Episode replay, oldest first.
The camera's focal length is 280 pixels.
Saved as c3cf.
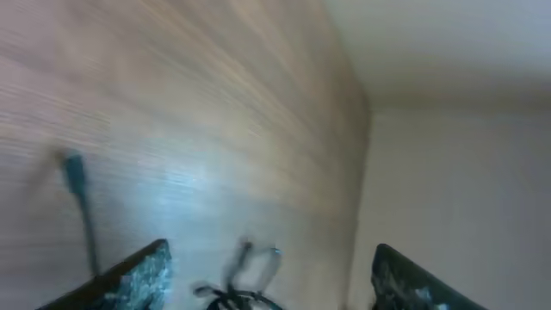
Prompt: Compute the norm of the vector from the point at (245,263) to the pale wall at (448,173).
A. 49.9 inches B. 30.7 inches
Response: B

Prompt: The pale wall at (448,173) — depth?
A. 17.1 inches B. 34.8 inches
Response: B

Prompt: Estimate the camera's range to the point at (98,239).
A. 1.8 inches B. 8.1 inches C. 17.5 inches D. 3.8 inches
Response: B

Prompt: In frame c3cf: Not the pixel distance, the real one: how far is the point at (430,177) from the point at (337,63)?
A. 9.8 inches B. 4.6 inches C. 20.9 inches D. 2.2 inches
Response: C

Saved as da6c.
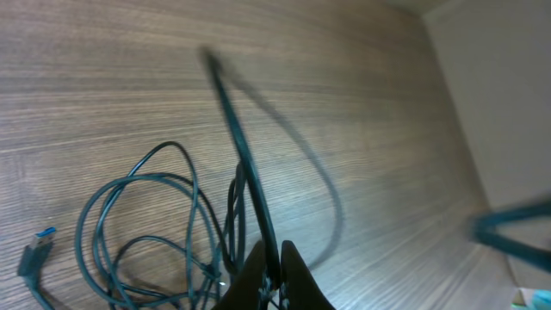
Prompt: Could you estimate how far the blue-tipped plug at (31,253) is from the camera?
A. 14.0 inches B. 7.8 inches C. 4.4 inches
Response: B

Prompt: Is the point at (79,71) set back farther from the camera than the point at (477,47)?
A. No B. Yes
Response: A

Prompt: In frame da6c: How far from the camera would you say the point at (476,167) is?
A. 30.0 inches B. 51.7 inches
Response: A

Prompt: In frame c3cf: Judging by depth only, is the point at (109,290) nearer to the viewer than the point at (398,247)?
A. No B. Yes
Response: B

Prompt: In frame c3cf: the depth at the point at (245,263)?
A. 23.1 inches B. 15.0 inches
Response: B

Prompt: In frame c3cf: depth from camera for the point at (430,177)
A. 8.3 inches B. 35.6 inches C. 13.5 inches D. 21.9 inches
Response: B

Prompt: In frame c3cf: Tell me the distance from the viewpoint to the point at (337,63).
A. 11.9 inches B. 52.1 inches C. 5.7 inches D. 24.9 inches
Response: D

